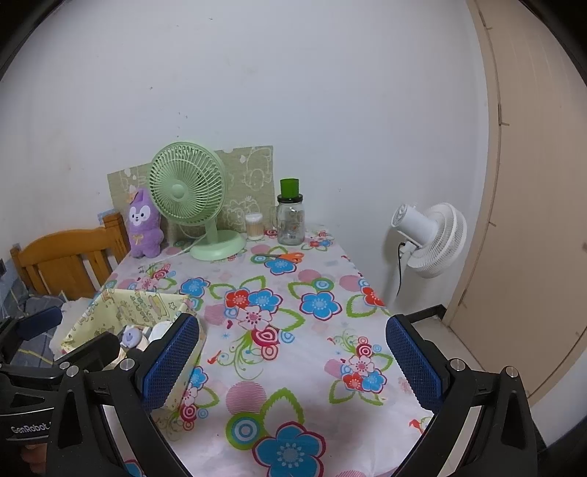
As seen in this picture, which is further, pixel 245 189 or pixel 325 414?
pixel 245 189

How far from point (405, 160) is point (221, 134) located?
2.202 feet

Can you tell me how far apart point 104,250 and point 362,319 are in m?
0.925

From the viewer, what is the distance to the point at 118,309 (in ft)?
1.087

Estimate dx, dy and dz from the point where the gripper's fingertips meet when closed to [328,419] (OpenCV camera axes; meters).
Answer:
(0.047, 0.179, 0.099)

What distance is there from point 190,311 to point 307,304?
223mm

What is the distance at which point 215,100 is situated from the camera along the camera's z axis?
21.64 inches

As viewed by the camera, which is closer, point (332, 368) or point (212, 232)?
point (332, 368)

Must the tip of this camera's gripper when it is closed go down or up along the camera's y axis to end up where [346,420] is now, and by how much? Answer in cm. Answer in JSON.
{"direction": "down", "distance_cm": 18.0}

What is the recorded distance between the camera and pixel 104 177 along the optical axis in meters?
0.566

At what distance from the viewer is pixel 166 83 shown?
47.9cm

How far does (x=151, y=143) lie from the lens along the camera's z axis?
22.30 inches

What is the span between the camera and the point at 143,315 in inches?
12.90

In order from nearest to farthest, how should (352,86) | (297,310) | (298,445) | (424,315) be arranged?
1. (298,445)
2. (297,310)
3. (352,86)
4. (424,315)

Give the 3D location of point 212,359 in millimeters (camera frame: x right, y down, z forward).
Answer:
(-127, 173, 319)

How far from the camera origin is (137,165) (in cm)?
58.6

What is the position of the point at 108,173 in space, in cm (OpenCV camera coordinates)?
(-64.4, -27.6, 56.5)

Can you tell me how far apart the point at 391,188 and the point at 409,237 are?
21.0cm

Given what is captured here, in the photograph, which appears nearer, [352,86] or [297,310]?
[297,310]

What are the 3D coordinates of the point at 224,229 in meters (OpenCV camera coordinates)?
(-0.231, -0.075, 0.755)

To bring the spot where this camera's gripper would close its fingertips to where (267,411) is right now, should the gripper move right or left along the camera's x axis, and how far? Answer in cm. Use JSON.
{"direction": "left", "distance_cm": 3.3}

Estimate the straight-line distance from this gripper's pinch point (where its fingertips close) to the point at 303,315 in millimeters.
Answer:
292

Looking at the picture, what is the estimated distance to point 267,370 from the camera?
303 millimetres

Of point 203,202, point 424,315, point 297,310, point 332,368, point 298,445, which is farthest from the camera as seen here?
point 424,315

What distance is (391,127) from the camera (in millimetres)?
672

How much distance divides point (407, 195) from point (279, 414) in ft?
2.851

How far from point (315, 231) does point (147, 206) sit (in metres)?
0.556
